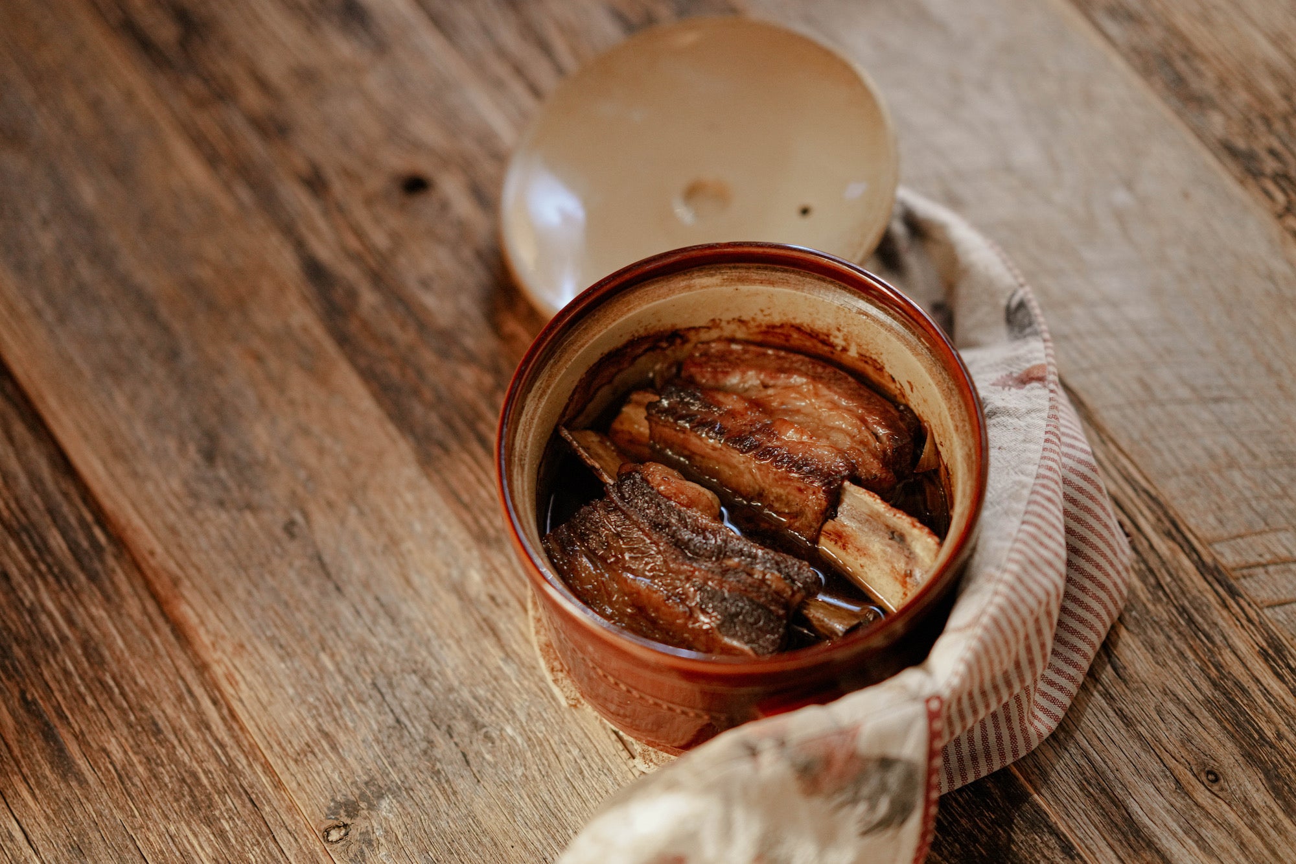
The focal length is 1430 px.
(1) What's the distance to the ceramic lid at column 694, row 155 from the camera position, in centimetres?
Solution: 72.1
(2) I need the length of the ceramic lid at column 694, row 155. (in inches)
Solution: 7.7
